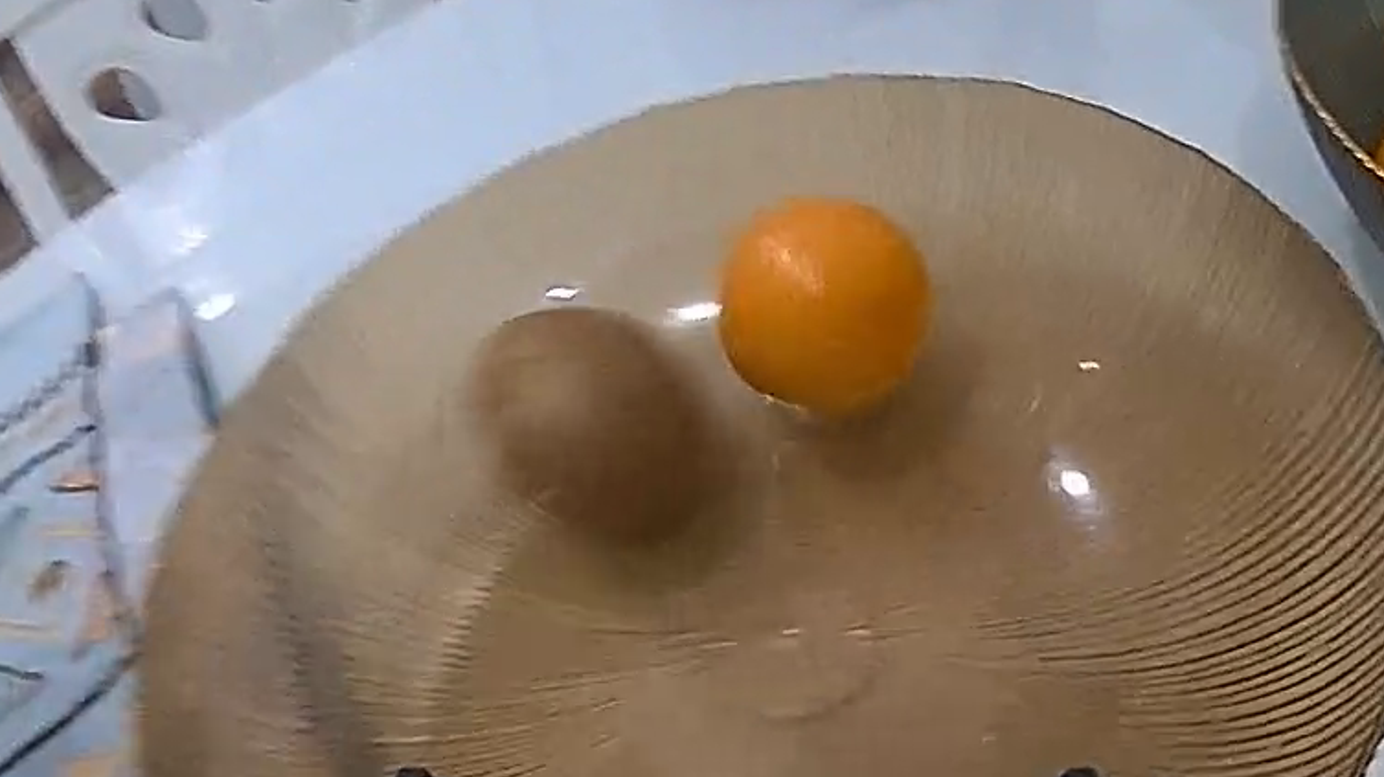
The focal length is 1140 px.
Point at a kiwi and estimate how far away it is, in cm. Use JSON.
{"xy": [600, 434], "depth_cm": 27.0}
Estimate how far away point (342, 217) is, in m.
0.476
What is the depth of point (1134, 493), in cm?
26.3
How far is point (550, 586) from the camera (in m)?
0.300
